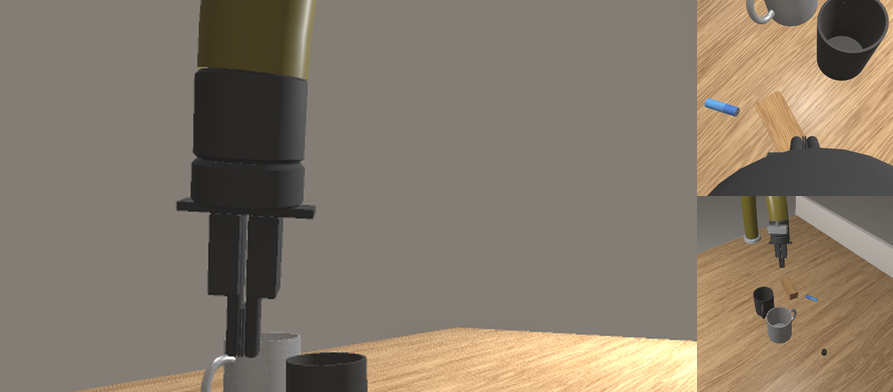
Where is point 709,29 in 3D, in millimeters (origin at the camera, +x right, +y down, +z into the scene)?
(-146, -118, 323)

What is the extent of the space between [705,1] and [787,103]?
0.790 ft

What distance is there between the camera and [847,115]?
0.265 m

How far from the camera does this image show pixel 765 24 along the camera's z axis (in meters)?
0.312

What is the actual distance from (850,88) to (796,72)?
0.085 metres

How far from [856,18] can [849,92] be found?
10.0 cm

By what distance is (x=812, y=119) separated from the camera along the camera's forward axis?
270mm

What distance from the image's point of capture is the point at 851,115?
26.5 centimetres

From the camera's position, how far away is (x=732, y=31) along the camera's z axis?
0.317 meters

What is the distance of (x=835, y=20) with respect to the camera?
0.248 meters

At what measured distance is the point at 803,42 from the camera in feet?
0.977

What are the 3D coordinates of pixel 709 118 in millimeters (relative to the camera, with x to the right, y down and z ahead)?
(-131, 32, 287)

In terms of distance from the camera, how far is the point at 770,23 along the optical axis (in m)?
0.312

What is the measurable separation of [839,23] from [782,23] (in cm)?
9.6

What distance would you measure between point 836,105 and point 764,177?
0.247 m

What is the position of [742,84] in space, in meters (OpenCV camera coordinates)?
(-0.082, -0.021, 0.293)

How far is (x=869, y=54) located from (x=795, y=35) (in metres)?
0.139

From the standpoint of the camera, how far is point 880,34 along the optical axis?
20.4 cm
